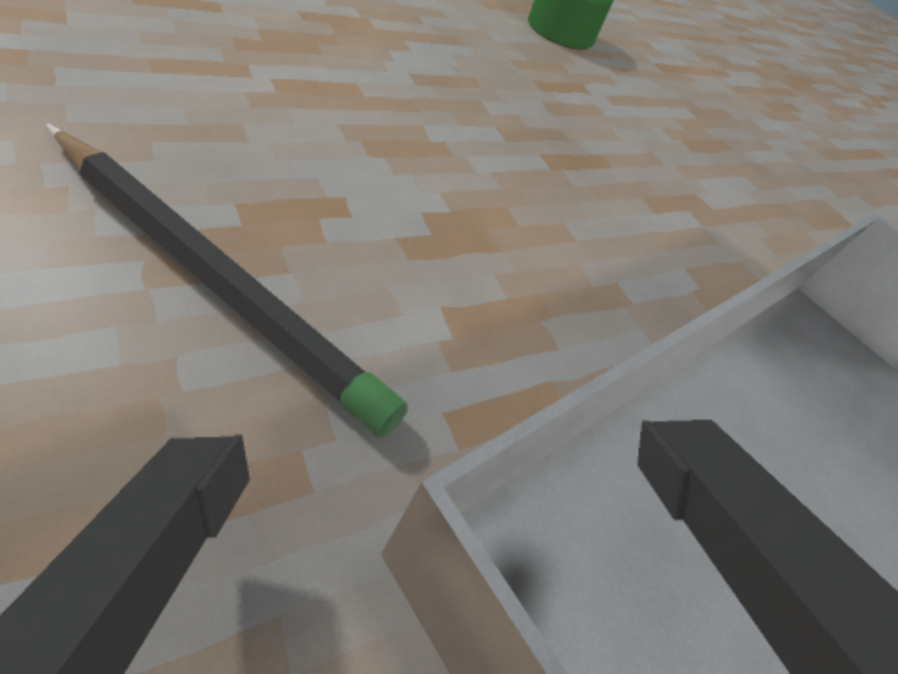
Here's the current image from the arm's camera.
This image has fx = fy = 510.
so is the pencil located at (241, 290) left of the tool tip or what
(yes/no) yes
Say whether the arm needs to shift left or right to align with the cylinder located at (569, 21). right
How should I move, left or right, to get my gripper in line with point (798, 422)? right
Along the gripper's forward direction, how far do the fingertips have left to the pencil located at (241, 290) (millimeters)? roughly 43 mm
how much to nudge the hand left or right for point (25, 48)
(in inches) left by 5.5 in
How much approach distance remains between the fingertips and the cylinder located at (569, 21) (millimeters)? roughly 257 mm
